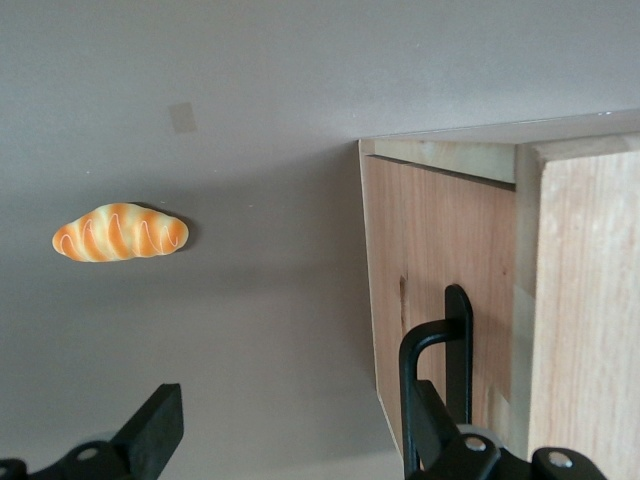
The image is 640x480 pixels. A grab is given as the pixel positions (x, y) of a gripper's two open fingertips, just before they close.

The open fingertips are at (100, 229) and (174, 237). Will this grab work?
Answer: No

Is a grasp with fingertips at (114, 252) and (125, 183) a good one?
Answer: No

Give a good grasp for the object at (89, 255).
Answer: [[117, 192], [132, 264]]

